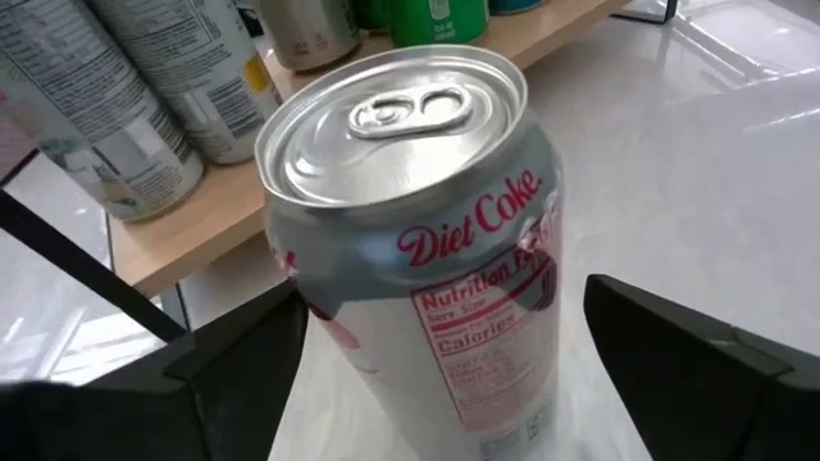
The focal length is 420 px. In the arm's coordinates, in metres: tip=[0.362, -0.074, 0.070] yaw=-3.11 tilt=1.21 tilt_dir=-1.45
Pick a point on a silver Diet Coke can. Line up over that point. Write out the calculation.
Silver Diet Coke can: at (423, 243)
Spot straight below the gripper: (448, 301)
Offset right in the picture ≈ 0.000 m
Offset up in the picture ≈ -0.012 m (as if seen from straight overhead; perspective puts the point's pixel above the landing spot)
Picture right, in the arm's axes = (cos(yaw), sin(yaw)) = (cos(-3.11), sin(-3.11)) = (-1.000, -0.032)
Picture up, in the arm's axes = (-sin(yaw), cos(yaw)) = (0.032, -1.000)
Move = offset right · picture right + offset up · picture up = 0.000 · (-1.000, -0.032) + (-0.012) · (0.032, -1.000) = (0.000, 0.012) m
Goal = tip + move = (0.362, -0.074) + (0.000, 0.012) = (0.362, -0.062) m
Length of the move = √(0.000² + 0.012²) = 0.012 m
Lined up before the move (within 0.02 m)? 0.012 < 0.02, so yes
